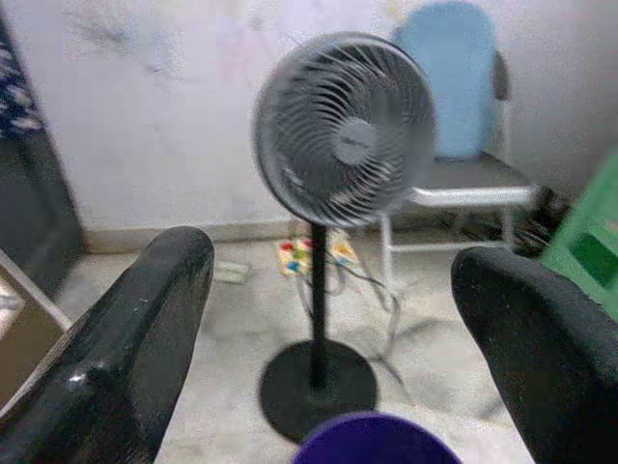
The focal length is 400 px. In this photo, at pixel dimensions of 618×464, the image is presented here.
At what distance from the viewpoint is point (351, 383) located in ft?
2.981

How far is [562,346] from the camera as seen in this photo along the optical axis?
0.064 meters

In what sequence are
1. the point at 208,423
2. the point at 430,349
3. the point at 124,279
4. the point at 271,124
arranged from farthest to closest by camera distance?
the point at 430,349
the point at 208,423
the point at 271,124
the point at 124,279

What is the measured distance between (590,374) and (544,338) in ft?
0.033

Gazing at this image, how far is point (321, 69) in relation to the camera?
471 mm

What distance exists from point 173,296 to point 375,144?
1.557 ft

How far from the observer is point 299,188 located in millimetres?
522

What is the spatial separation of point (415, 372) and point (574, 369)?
97.5 cm

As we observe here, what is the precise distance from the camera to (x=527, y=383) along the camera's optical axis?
73mm

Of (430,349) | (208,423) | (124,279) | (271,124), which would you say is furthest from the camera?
(430,349)

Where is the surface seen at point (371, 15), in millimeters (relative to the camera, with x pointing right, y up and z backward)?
(172, 615, -1100)

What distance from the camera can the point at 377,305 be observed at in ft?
3.744

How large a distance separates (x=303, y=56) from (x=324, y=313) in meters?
0.497

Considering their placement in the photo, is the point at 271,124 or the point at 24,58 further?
the point at 24,58

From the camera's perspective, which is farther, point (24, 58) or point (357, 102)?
point (24, 58)

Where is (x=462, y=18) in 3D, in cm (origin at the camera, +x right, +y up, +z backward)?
(41.2, 58.4, -105.7)

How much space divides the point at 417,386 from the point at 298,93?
747mm

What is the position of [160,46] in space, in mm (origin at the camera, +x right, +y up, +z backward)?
(-411, 512, -1070)

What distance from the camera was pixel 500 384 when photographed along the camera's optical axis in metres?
0.083

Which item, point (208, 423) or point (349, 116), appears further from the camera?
point (208, 423)

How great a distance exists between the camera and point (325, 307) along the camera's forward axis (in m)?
0.787

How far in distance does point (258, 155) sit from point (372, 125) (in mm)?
153

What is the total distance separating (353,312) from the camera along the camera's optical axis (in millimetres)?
1118
